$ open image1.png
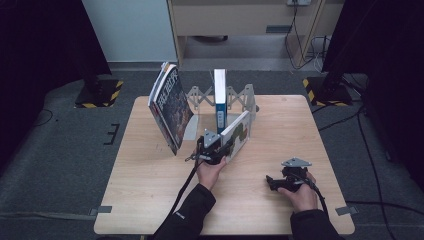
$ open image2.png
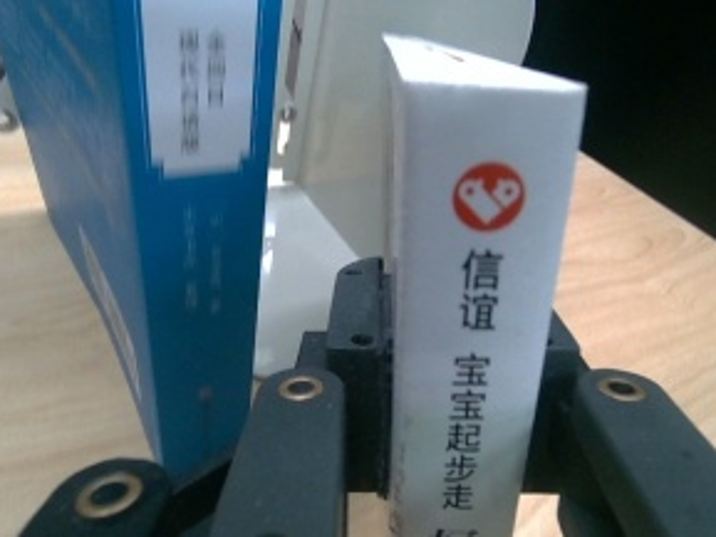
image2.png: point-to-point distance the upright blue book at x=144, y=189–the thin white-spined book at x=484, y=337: 7.2 centimetres
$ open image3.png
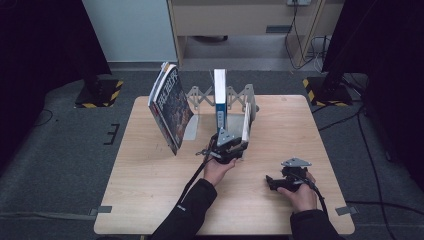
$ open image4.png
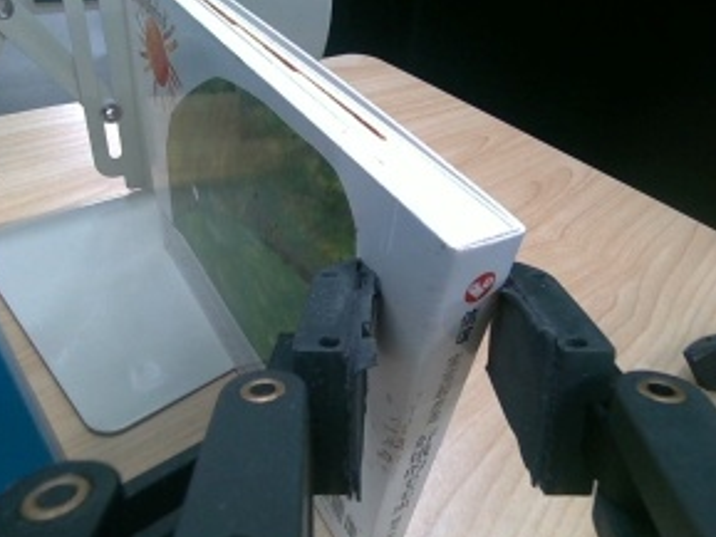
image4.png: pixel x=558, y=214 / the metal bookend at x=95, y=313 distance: 27.6 centimetres
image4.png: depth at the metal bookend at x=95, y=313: 22.5 centimetres
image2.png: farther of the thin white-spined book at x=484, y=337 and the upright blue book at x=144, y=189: the upright blue book
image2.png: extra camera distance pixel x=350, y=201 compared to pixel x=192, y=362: 14.6 centimetres
